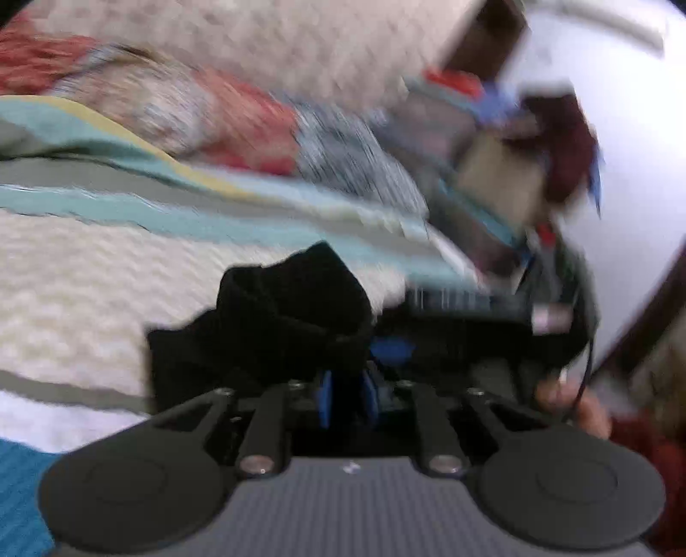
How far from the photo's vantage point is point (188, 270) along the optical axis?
368 millimetres

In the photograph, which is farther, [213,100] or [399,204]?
[399,204]

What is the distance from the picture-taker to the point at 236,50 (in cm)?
92.8

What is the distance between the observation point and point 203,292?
1.158ft

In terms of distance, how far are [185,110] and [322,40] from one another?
896mm

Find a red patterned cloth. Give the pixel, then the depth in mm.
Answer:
(240, 124), 602 mm

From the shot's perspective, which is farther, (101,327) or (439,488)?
(101,327)

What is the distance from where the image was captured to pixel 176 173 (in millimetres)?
511

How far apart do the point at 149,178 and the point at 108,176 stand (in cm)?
8.6

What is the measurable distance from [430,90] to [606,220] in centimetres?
115.0

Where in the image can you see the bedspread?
(86, 291)

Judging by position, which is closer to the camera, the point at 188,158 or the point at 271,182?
the point at 188,158

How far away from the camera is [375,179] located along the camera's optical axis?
3.003 feet

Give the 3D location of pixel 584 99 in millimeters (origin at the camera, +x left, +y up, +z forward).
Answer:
(-1381, 1159, 1240)

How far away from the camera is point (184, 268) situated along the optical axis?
1.205ft

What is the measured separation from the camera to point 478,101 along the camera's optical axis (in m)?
0.93

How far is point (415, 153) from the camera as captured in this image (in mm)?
1186

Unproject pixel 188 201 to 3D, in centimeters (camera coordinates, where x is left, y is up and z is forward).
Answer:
(28.7, 16.5, 49.7)

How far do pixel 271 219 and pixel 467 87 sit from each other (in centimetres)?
110.6
